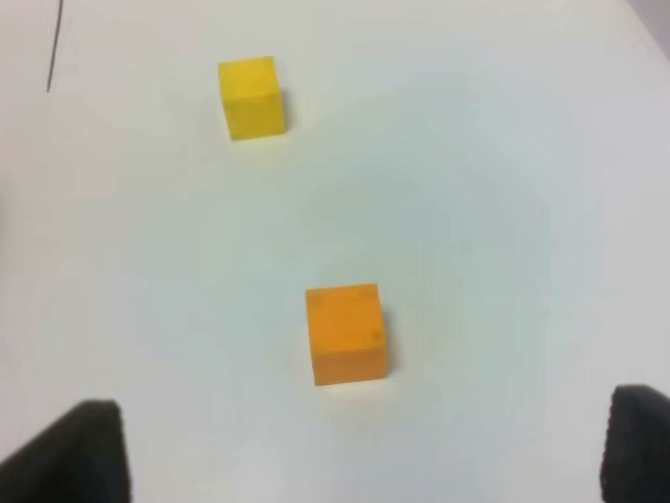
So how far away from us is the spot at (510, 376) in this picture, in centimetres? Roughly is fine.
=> 38 centimetres.
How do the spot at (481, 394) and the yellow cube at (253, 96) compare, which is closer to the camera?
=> The spot at (481, 394).
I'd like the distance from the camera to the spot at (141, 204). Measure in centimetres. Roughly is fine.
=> 46 centimetres.
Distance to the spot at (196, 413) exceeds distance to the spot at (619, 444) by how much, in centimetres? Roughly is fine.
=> 26 centimetres.
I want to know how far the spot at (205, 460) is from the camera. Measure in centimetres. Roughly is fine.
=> 35 centimetres.
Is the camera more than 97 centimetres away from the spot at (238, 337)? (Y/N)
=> N.
